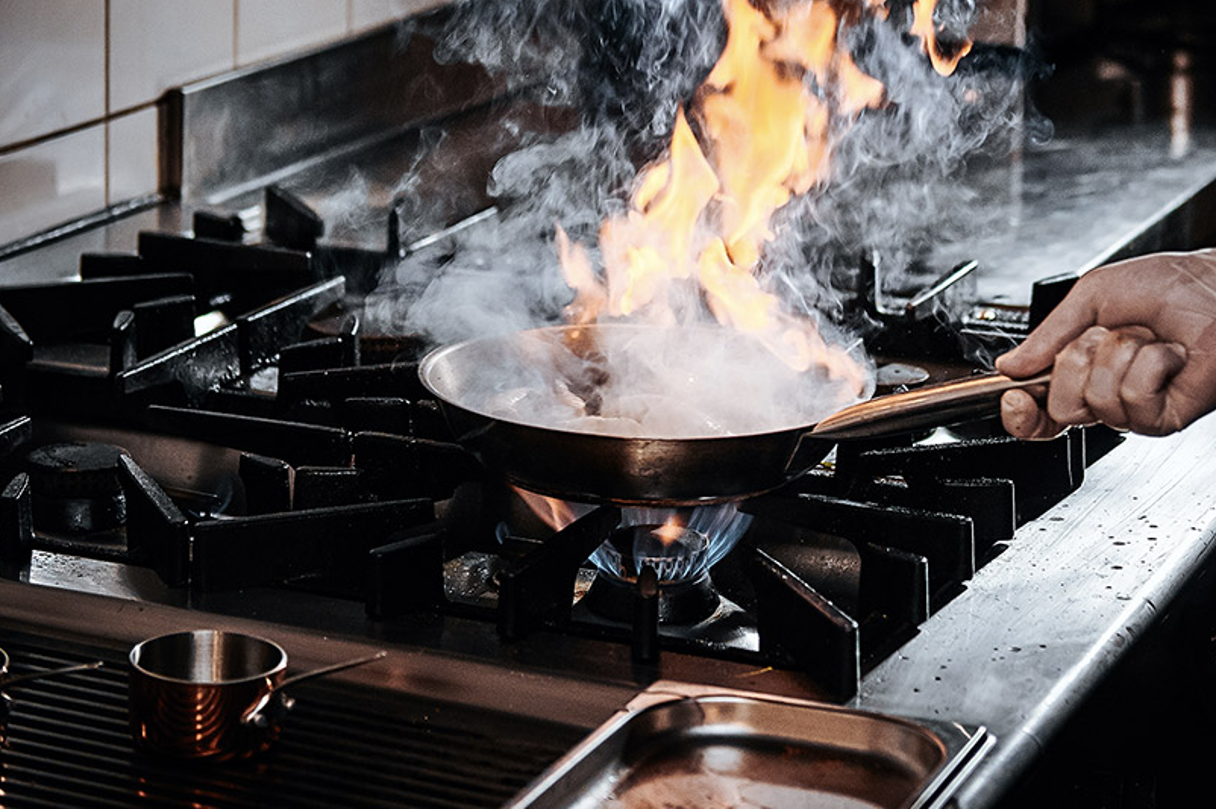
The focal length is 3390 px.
width of the copper-colored cup at column 213, row 693:
0.07 m.
the copper-colored cup at column 213, row 693 length:
0.13 m.
point-to-point distance the gas stove top at column 394, row 514–the copper-colored cup at column 213, row 693:
0.25 m.
the frying pan at column 661, row 458 observed depth:
1.89 m.
the copper-colored cup at column 213, row 693 camera distance:
1.74 m.
